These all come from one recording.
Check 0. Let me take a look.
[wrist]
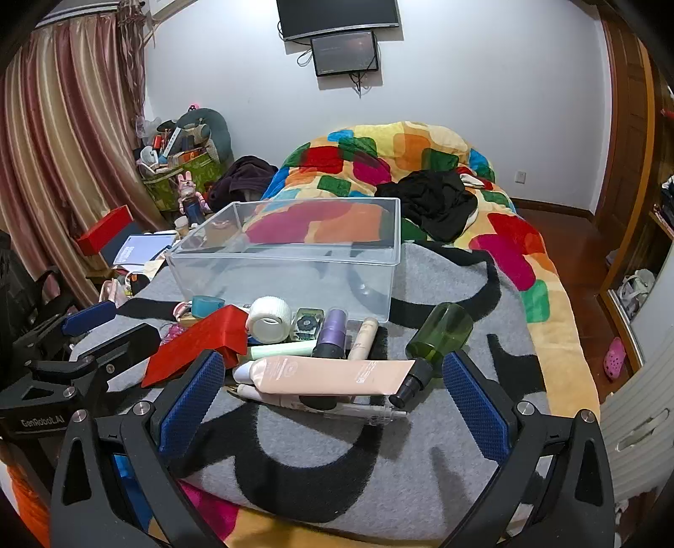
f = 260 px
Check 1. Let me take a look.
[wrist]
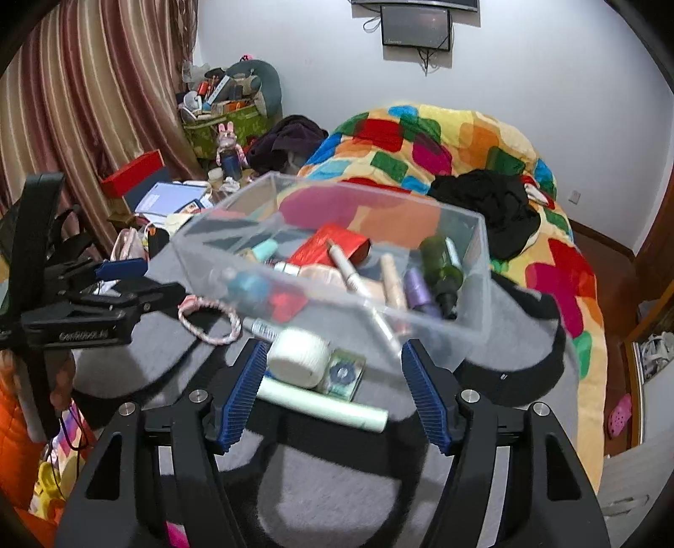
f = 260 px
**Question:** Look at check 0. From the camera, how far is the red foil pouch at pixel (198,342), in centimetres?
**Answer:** I'd estimate 19.5 centimetres.

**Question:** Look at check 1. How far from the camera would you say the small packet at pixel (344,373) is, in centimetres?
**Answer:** 17.6 centimetres from the camera.

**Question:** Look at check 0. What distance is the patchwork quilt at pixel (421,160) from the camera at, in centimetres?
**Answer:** Somewhere near 81.2 centimetres.

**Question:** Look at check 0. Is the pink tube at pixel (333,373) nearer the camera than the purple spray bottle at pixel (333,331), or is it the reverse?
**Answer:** The pink tube is closest.

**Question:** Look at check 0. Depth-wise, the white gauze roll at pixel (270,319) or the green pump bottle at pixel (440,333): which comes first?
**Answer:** The green pump bottle is closer to the camera.

